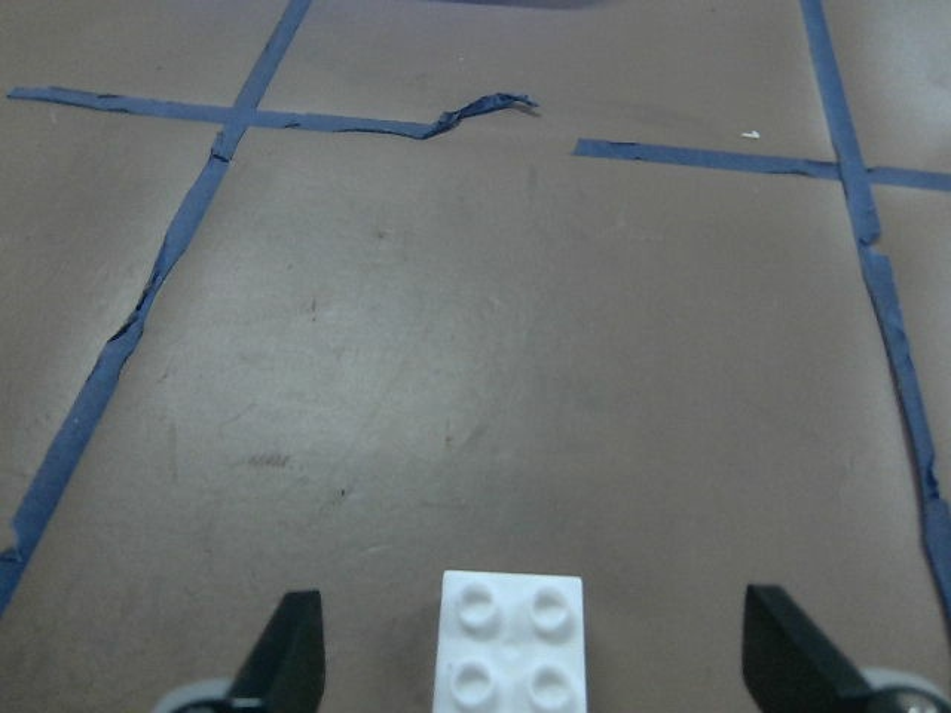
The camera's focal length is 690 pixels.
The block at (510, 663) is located 1.8cm from the end effector's fingertips.
